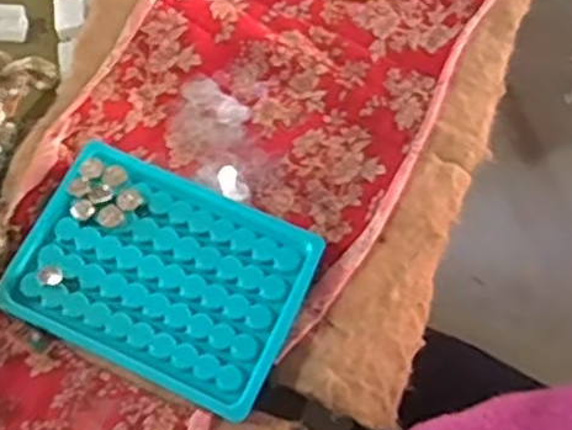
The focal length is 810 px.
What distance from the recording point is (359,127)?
17.53 inches

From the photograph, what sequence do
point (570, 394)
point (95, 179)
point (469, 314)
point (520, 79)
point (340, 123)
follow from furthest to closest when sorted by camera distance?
point (520, 79)
point (469, 314)
point (340, 123)
point (95, 179)
point (570, 394)

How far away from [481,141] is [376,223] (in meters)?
0.081

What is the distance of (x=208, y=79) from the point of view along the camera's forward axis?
1.470 feet

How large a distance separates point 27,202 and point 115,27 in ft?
0.351

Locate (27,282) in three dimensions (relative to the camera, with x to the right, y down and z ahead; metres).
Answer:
(-0.123, 0.032, 0.386)

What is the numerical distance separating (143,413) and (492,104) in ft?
0.818

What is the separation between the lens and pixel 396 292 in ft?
1.342

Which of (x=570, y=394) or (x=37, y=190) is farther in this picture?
(x=37, y=190)

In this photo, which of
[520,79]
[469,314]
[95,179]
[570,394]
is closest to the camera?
[570,394]

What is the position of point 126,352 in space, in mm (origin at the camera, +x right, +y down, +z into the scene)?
(-74, 64, 378)

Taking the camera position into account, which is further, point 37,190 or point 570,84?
point 570,84

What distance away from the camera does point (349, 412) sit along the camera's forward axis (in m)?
0.386

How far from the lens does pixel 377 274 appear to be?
41.1 cm

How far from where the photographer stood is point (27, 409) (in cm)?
38.3

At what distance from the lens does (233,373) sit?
376mm

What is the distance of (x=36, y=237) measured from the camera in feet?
1.294

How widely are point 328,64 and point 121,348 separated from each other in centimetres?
19.3

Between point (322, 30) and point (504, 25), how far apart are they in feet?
0.347

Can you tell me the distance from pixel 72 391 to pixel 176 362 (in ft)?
0.177

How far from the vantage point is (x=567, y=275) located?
3.723 feet

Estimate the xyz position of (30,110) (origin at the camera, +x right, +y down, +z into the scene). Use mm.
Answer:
(-142, -58, 448)

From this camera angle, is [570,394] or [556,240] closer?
[570,394]
